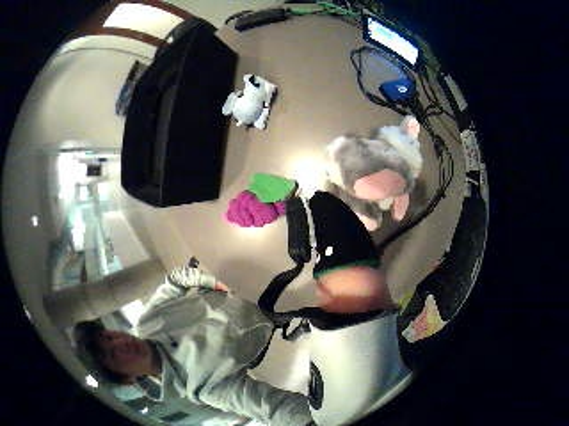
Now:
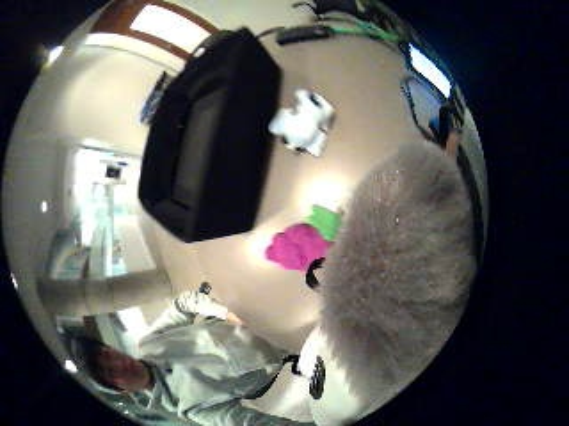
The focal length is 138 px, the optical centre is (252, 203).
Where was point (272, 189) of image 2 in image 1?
[229, 161]
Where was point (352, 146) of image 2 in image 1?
[292, 117]
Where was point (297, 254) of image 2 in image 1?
[250, 214]
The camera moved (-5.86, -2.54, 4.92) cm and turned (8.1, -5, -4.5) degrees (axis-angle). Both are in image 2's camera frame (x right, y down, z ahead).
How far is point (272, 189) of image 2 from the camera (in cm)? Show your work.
Same point in image 1: (229, 161)
Lens distortion: small
Without the rotation = (229, 161) rotated by (-8.1, 5, 4.5) degrees = (244, 181)
Shift in x = 244 - 272 = -28 px
Pixels from centre = 244 - 252 = -8 px
Depth = (focal length * move right - pixels from centre * move ahead) / shift = (138 * (-5.86) - (-8) * 4.92) / (-28) = (-808.68 - (-39.36)) / (-28) = -769.32 / (-28) = 27.5 cm
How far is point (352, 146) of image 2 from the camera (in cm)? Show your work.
Same point in image 1: (292, 117)
Lens distortion: too large to triangulate
Estimated depth ≈ 18.1 cm
